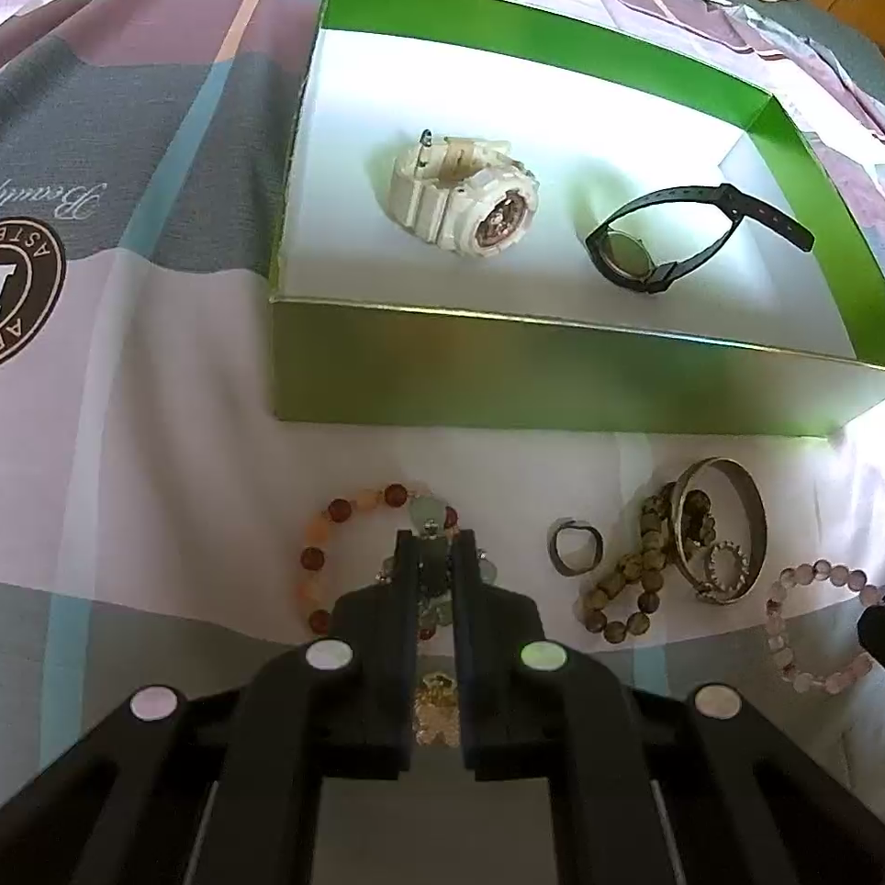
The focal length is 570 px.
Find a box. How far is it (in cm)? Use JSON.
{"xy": [386, 327], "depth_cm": 14.0}
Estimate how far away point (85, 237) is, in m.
0.203
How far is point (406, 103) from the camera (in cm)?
27.8
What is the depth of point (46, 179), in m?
0.210
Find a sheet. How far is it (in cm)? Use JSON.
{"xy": [127, 435], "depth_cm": 17.4}
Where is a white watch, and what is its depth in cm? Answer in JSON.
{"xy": [458, 195], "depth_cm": 20.5}
